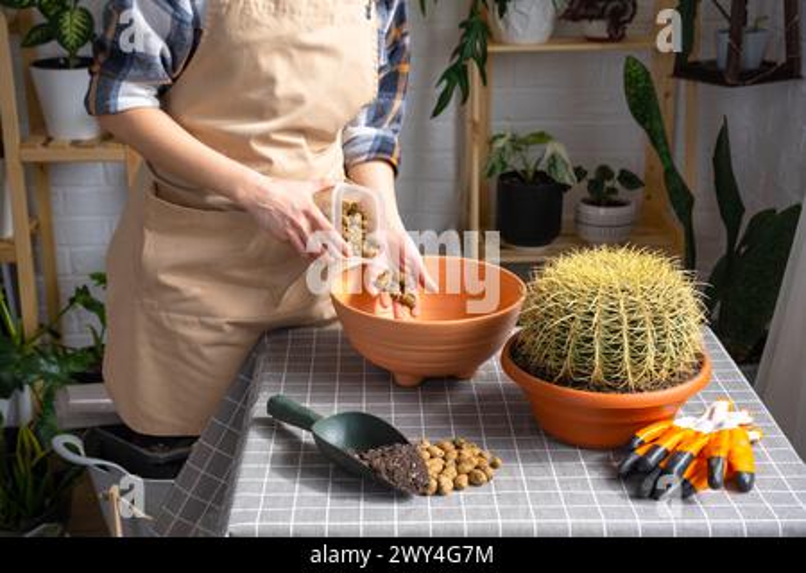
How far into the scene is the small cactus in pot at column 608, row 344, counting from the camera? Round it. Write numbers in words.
two hundred twenty-five centimetres
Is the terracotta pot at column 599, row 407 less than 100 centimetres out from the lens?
nope
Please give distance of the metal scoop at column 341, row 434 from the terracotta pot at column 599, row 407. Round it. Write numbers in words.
thirty-eight centimetres
